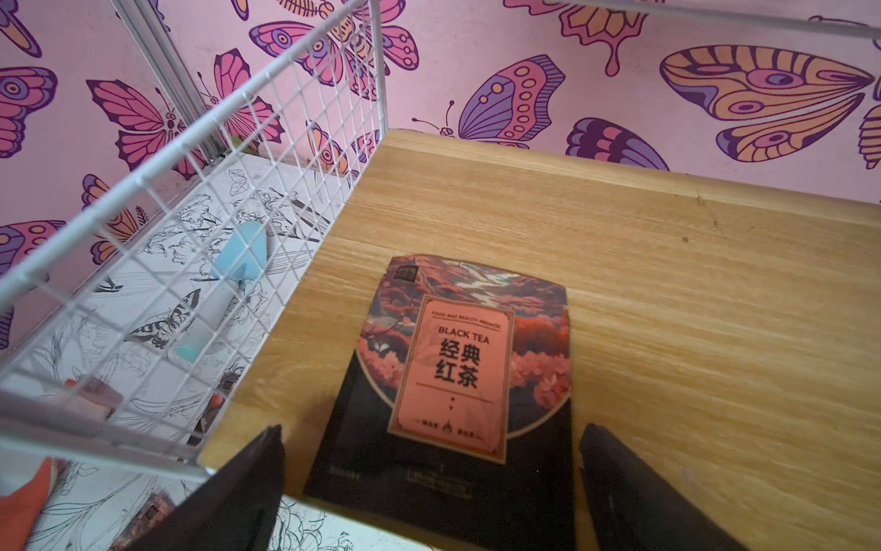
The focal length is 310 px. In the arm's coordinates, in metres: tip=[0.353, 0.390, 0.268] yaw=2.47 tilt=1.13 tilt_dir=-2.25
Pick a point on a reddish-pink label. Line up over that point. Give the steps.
Reddish-pink label: pixel (451, 404)
Going straight down, the gripper lands at: (434, 447)
Gap right in the image: about 0.006 m
Gap up in the image: about 0.012 m
Image right, in the arm's axes = (cos(yaw), sin(yaw)) = (cos(2.47), sin(2.47)) = (-0.783, 0.622)
Image up, in the arm's axes = (-sin(yaw), cos(yaw)) = (-0.622, -0.783)
Move = gap right * image right + gap up * image up = 0.006 * (-0.783, 0.622) + 0.012 * (-0.622, -0.783) = (-0.012, -0.006) m
Target = tip + move = (0.353, 0.390) + (-0.012, -0.006) = (0.341, 0.384) m
Length of the move = sqrt((-0.012)^2 + (-0.006)^2) = 0.013 m
Lined up before moving (within 0.02 m)? 0.013 < 0.02, so yes
